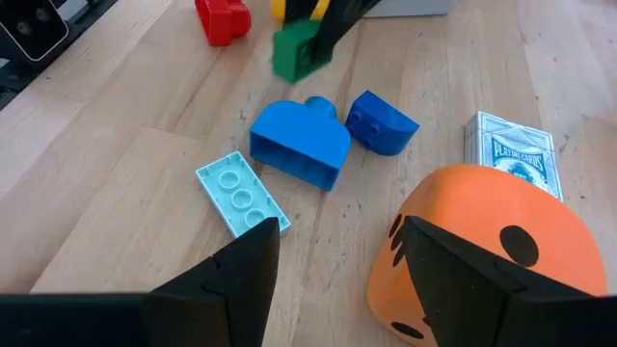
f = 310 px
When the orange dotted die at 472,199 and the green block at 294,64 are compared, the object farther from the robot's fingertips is the green block.
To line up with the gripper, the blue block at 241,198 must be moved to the right in this image.
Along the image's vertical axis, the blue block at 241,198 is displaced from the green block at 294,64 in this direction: down.
